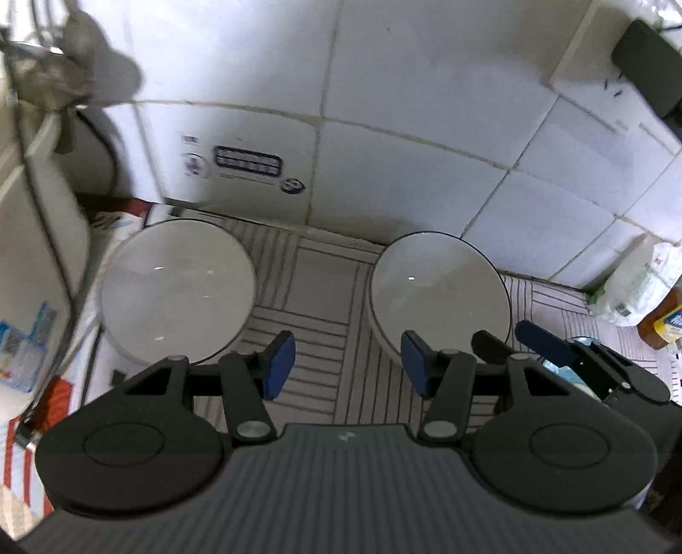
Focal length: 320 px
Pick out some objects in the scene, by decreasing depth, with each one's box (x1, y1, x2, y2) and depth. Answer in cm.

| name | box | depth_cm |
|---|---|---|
| white round plate | [367, 232, 511, 362] | 26.4 |
| white round plate | [100, 219, 256, 364] | 22.7 |

